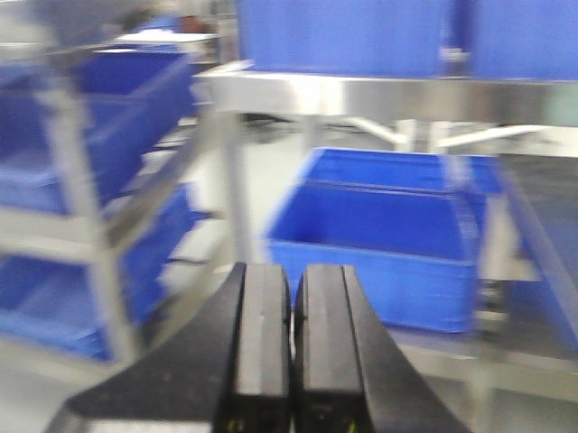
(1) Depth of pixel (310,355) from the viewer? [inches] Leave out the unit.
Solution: 3.2
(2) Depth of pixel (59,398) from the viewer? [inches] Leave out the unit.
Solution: 50.1
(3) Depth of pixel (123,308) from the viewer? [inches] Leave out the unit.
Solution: 43.1
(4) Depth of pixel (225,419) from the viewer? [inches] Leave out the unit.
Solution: 2.6
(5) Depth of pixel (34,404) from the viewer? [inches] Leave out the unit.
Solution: 49.5
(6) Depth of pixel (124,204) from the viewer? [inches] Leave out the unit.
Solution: 43.2
